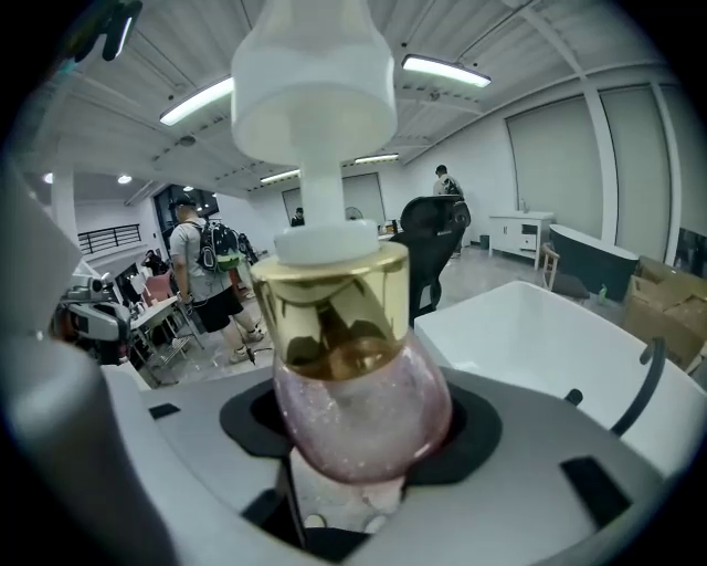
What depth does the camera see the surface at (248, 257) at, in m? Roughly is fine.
About 2.8 metres.
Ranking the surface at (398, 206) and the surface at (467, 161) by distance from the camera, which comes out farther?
The surface at (398, 206).
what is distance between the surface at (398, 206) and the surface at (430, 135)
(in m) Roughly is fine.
About 2.5 metres.
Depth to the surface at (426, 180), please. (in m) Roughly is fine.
About 4.3 metres.
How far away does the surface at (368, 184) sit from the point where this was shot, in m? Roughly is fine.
About 5.2 metres.
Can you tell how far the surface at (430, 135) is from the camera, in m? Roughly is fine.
About 3.2 metres.
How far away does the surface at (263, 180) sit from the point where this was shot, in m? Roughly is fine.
About 3.4 metres.
